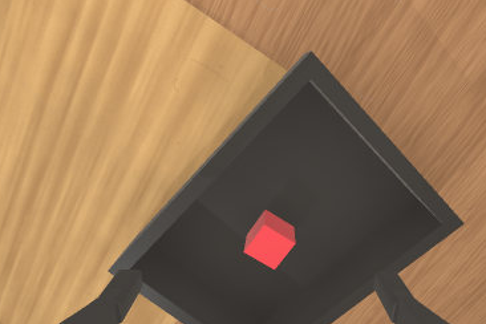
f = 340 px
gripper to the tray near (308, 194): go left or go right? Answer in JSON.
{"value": "right"}
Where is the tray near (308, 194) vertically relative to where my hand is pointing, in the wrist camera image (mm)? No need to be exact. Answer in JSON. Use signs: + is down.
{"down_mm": -15}
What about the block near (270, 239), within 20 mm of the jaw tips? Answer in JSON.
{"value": false}
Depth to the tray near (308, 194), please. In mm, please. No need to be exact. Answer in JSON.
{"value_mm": 203}
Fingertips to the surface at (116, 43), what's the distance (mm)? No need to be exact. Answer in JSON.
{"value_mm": 140}
